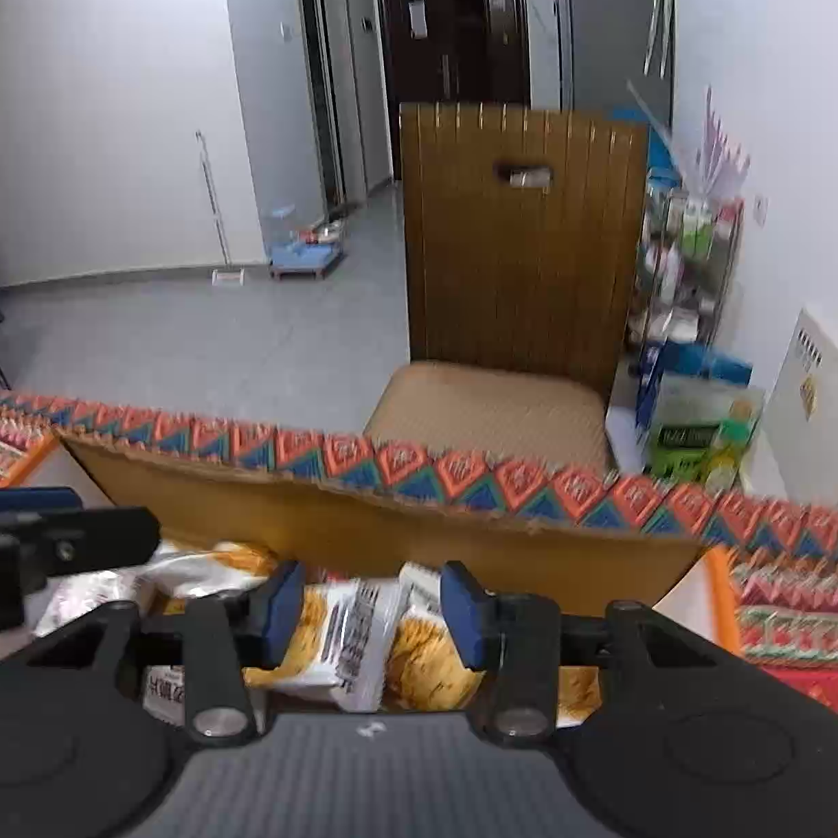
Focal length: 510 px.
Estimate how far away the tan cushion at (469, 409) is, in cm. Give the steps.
Physical size: about 36.8 cm
Opposite edges: (380, 396), (604, 430)
Apparent size = sqrt((604 - 380)^2 + (430 - 396)^2) = 227 px
Distance = focal length * physical size / apparent size = 510 * 36.8 / 227 = 82.7 cm
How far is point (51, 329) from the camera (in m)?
2.460
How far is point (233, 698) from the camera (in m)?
0.061
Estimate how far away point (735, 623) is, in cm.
13.3
